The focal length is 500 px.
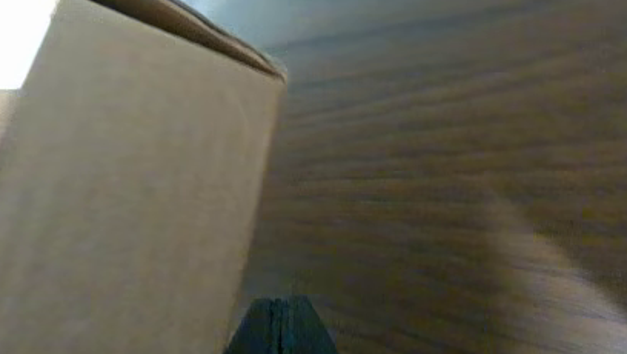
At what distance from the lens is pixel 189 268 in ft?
0.29

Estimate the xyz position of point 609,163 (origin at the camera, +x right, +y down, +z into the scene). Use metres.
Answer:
(0.054, -0.002, 0.094)

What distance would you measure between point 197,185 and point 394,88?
6.6 centimetres

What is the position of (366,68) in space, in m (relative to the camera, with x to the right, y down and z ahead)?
(0.015, -0.031, 0.142)

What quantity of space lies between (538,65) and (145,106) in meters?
0.08

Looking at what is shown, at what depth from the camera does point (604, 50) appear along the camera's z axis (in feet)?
0.30

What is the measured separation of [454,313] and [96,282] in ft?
0.28

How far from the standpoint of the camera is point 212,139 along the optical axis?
0.09 meters

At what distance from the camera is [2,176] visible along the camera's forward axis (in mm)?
72

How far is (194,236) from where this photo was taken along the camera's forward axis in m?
0.09

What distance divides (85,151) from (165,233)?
0.064 feet

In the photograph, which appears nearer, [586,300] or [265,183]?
[586,300]

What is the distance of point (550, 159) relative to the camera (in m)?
0.10

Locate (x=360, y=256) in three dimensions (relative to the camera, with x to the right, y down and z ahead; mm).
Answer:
(14, 23, 151)

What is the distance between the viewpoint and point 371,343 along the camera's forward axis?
0.15 meters

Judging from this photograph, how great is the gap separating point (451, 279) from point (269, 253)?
84 millimetres

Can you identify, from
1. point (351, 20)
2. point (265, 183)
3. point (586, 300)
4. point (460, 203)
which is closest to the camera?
point (586, 300)

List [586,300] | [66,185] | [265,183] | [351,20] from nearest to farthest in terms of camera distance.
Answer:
[66,185] < [586,300] < [351,20] < [265,183]

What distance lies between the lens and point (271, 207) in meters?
0.19

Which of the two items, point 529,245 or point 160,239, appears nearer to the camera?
point 160,239

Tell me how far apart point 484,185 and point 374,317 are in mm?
55

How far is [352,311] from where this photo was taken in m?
0.15

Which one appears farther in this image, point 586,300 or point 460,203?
point 460,203
